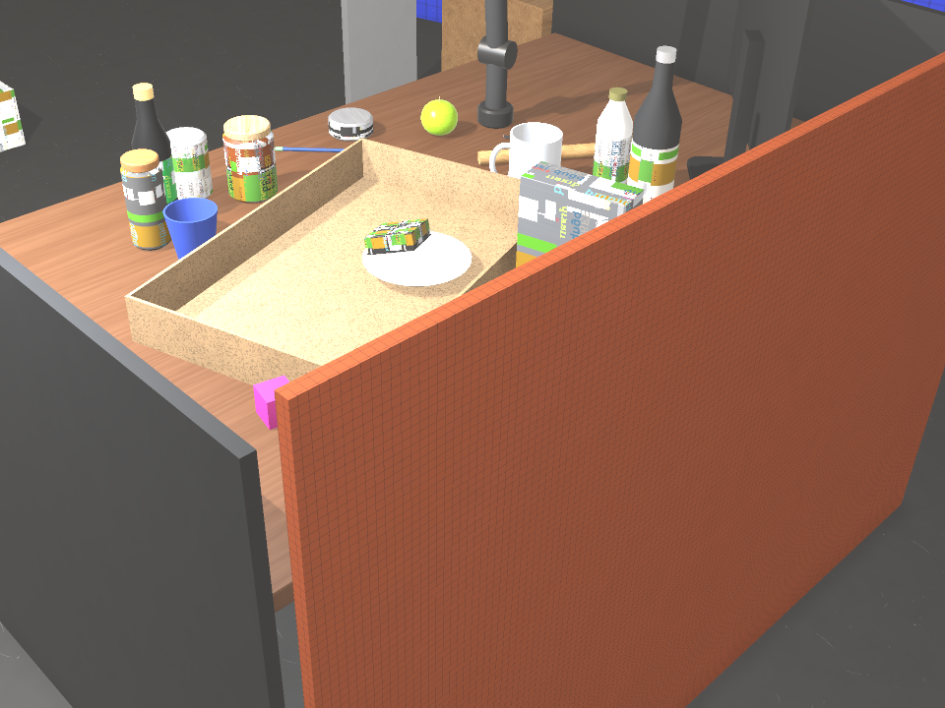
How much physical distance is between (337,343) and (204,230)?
1.030ft

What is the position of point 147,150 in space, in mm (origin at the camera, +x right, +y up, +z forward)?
(-504, 315, 1796)

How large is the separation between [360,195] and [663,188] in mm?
520

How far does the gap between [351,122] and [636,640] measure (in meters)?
1.08

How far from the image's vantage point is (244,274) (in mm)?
1788

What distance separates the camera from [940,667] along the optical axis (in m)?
2.18

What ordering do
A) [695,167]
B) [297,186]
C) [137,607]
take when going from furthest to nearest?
[695,167], [297,186], [137,607]

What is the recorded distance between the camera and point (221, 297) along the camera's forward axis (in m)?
1.73

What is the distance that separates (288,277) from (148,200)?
0.25 meters

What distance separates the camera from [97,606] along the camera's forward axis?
167.8cm

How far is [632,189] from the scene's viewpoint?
5.263 ft

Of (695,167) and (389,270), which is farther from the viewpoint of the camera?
(695,167)

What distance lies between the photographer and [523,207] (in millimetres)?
1655

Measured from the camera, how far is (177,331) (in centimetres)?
158.1

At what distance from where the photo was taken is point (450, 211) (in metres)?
1.97

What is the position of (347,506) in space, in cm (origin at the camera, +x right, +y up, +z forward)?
(-12.0, -14.7, 111.3)

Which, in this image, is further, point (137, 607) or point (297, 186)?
point (297, 186)

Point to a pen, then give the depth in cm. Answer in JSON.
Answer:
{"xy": [309, 149], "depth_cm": 215.0}
